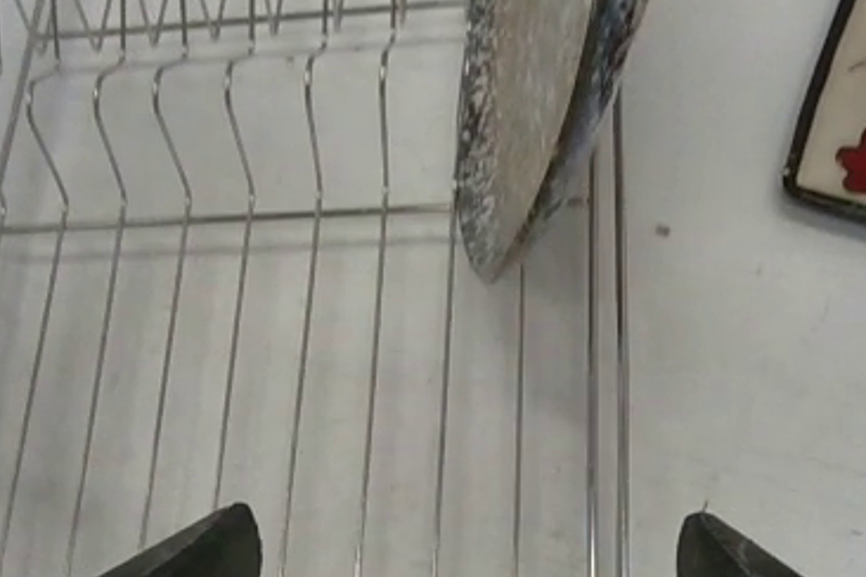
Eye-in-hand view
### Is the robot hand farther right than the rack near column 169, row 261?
Yes

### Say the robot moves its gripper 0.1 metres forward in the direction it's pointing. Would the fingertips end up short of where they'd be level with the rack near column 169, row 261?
Yes

